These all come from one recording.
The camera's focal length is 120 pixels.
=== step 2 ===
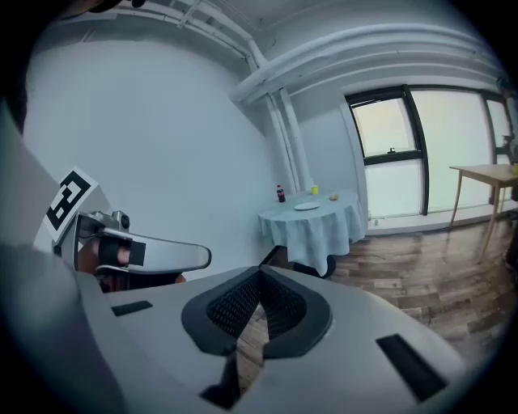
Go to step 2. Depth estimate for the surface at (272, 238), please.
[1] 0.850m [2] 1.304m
1
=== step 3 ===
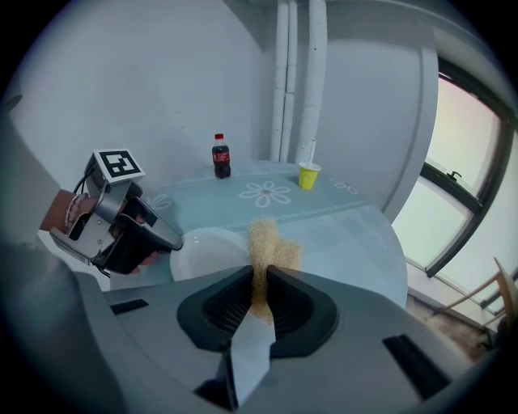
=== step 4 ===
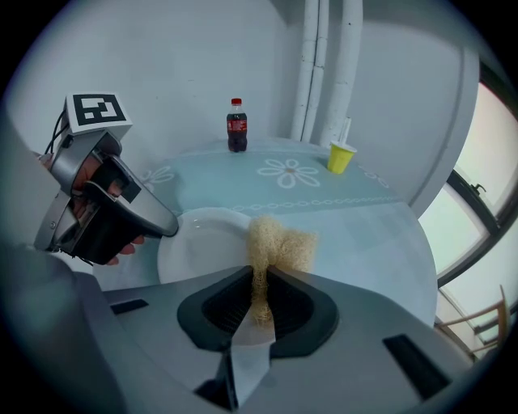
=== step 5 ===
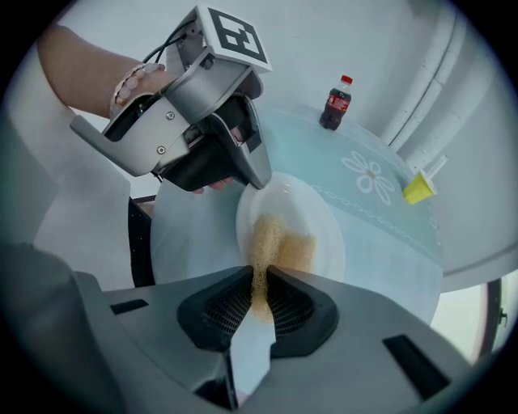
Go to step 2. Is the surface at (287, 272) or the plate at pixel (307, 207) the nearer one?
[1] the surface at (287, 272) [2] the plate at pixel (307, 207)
1
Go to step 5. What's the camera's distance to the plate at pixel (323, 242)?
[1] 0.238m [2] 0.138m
2
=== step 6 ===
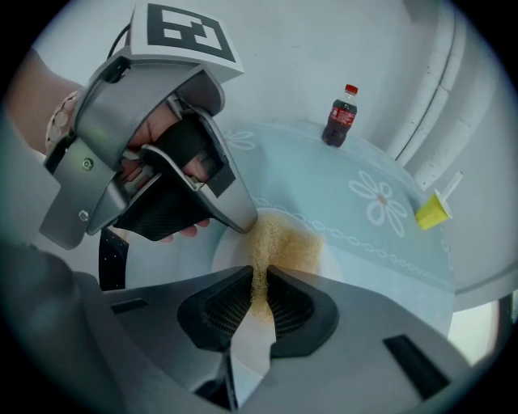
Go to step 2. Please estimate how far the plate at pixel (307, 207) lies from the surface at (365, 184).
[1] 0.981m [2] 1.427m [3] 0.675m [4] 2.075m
1
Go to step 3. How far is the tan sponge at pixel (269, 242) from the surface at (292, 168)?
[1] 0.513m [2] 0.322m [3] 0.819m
1
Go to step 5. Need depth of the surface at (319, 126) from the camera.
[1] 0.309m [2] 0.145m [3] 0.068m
1
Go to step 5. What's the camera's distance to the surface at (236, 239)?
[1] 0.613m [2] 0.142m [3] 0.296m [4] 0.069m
2
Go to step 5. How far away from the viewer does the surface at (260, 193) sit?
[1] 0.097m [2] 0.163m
2
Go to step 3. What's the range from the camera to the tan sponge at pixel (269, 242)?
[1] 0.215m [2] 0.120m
2
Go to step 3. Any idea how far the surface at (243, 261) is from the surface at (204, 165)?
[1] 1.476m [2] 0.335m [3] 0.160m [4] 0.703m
4
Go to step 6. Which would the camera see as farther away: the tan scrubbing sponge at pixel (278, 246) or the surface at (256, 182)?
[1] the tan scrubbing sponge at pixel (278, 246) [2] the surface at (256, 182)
2
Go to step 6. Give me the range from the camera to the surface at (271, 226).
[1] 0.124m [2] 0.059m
1
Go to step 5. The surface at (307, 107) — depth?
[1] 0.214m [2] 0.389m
2
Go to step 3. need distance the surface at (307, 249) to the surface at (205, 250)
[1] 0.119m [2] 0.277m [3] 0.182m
3
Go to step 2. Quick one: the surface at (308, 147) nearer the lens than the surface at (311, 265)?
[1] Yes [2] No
2
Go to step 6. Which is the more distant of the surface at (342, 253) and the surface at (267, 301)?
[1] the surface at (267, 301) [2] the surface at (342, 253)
2
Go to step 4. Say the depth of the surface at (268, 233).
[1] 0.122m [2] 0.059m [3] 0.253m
1
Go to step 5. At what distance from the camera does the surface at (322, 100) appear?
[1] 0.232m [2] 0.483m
2
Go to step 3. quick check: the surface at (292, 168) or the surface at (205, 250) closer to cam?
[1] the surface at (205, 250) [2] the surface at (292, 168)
1
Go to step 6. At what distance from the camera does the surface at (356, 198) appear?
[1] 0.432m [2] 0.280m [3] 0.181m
3
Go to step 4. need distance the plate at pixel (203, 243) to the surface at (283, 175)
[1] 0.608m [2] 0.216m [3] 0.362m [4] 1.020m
2
